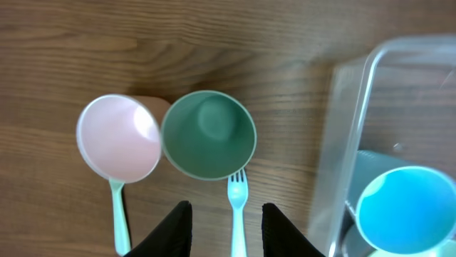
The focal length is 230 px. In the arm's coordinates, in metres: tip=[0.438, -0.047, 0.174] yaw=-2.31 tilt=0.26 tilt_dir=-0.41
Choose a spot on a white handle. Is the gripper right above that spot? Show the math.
White handle: at (238, 239)
Going straight down, the gripper lands at: (240, 130)
Error right in the image ≈ -0.002 m
Error up in the image ≈ -0.149 m
Image right, in the arm's axes = (cos(yaw), sin(yaw)) = (cos(-2.31), sin(-2.31)) = (-0.674, -0.739)
Image up, in the arm's axes = (-sin(yaw), cos(yaw)) = (0.739, -0.674)
Move = error right · image right + error up · image up = -0.002 · (-0.674, -0.739) + (-0.149) · (0.739, -0.674) = (-0.109, 0.102) m
New position = tip + move = (0.438, -0.047) + (-0.109, 0.102) = (0.329, 0.055) m
Distance to move = √((-0.109)² + 0.102²) = 0.149 m
Lined up (within 0.02 m)? 0.149 ≥ 0.02, so no
